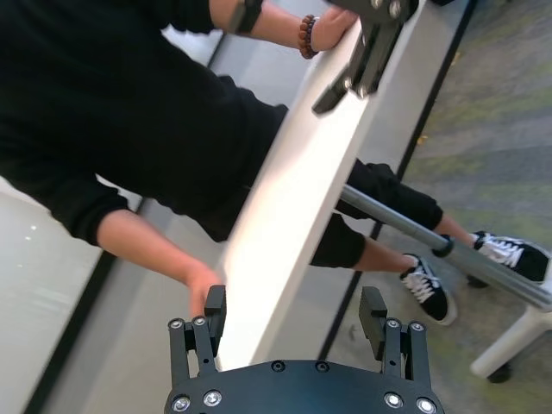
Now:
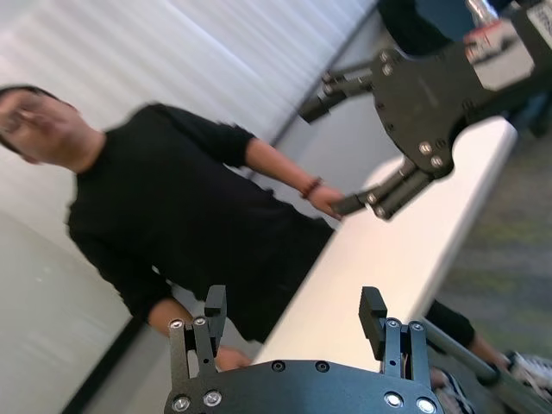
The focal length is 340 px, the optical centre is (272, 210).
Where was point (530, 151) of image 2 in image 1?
[501, 18]
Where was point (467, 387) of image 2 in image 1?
[436, 267]
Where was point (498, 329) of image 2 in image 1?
[465, 209]
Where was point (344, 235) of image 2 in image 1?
[288, 127]
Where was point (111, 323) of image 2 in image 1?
[82, 263]
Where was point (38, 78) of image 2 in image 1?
out of view
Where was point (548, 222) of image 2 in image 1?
[516, 93]
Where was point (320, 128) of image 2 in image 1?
hidden
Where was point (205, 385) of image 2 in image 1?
on the gripper
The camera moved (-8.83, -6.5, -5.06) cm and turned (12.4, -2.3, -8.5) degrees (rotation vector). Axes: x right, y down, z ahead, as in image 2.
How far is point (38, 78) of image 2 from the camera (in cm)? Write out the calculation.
Match in image 1: out of view, so can't triangulate
Estimated depth ~ 119.0 cm
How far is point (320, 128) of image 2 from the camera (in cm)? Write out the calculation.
Match in image 1: hidden, so can't triangulate
Estimated depth ~ 152.8 cm
